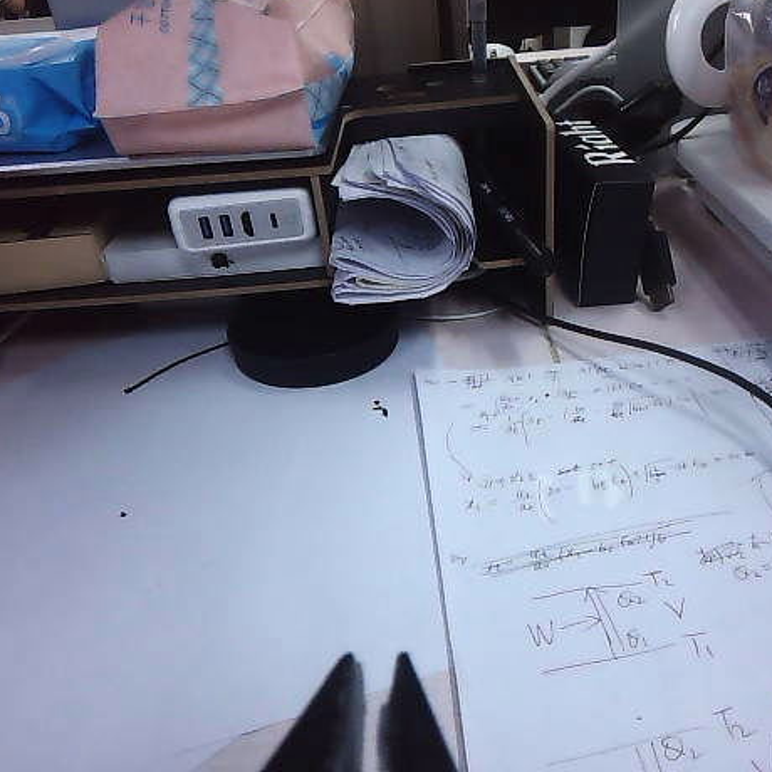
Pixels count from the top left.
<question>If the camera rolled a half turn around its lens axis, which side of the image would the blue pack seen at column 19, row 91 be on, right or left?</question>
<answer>right</answer>
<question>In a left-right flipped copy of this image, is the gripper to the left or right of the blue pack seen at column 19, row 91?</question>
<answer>left</answer>
